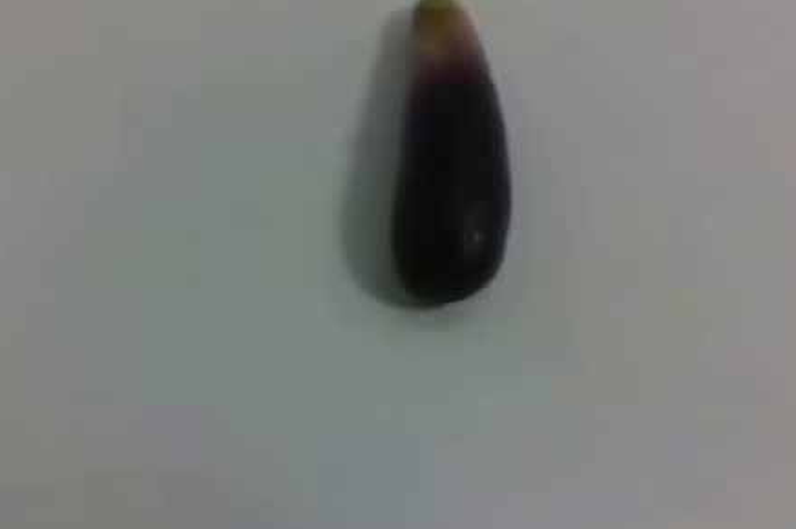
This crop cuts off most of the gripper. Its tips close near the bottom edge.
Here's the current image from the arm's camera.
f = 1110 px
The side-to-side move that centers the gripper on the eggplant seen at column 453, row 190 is 1.8 inches to the right.
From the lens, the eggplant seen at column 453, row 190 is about 15.6 inches away.
